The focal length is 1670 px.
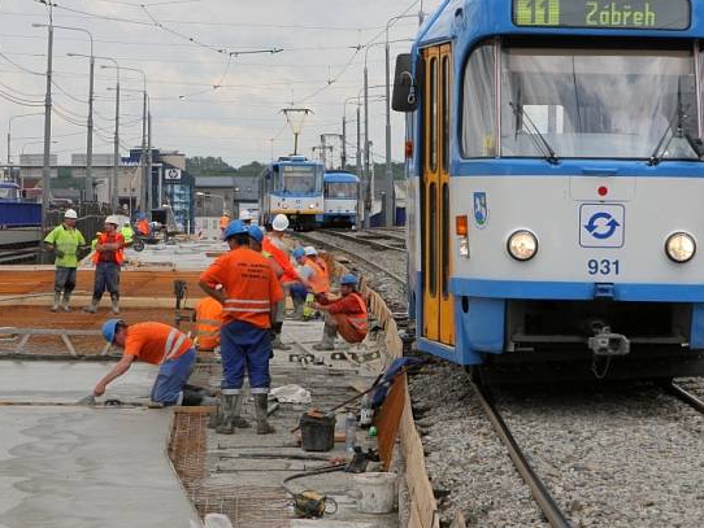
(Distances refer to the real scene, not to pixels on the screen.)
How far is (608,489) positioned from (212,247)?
54.3m

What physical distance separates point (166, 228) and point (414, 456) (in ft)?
229

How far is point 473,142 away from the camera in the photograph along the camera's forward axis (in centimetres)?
1271

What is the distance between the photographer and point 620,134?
12469 mm

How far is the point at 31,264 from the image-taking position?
2052 inches

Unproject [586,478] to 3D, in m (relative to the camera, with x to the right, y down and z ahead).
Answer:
(1.43, 1.31, 10.19)

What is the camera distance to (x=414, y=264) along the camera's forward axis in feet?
50.5

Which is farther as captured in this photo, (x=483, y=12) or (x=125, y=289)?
(x=125, y=289)

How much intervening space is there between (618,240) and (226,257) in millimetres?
3856

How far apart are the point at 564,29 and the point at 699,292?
7.27 ft

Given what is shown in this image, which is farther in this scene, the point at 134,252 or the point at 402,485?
the point at 134,252

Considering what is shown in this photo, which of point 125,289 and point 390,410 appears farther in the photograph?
point 125,289

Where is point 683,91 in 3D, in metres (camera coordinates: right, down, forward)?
(2.51, -1.31, 12.55)

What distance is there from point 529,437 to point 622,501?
98.8 inches

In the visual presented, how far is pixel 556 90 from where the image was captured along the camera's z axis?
12.5 m

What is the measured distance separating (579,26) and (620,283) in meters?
1.96

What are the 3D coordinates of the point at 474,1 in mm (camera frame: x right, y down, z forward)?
(936, -2002, 12720)

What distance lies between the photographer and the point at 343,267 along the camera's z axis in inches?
1507

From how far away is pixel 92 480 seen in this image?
11875 mm

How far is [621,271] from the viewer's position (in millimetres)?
12309

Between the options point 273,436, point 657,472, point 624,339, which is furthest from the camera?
point 273,436

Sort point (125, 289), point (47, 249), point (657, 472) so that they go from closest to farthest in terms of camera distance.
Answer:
1. point (657, 472)
2. point (125, 289)
3. point (47, 249)

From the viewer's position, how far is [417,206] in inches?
587
